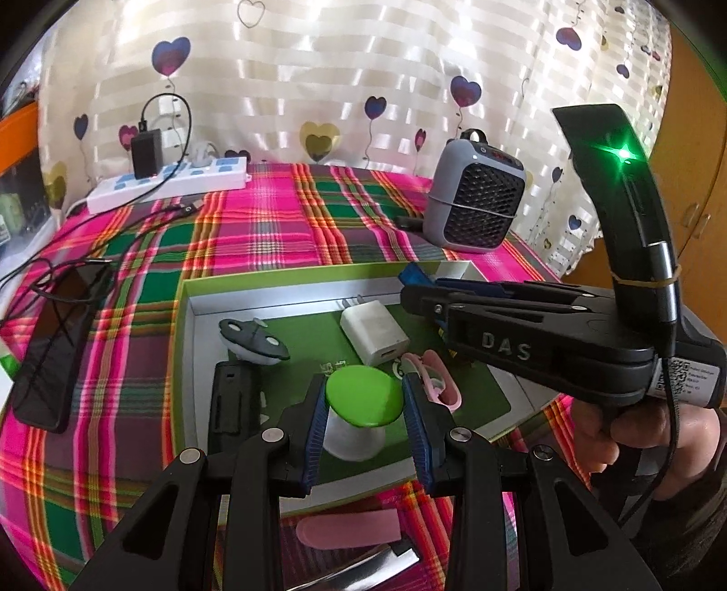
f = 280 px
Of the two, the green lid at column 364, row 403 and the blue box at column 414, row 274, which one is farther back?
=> The blue box is the farther one.
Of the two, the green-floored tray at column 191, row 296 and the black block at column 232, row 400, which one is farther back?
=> The green-floored tray is the farther one.
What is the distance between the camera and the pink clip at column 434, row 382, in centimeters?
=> Estimated at 17.0 cm.
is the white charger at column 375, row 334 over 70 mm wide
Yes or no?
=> No.
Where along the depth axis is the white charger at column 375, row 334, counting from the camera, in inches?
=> Around 7.0 in.
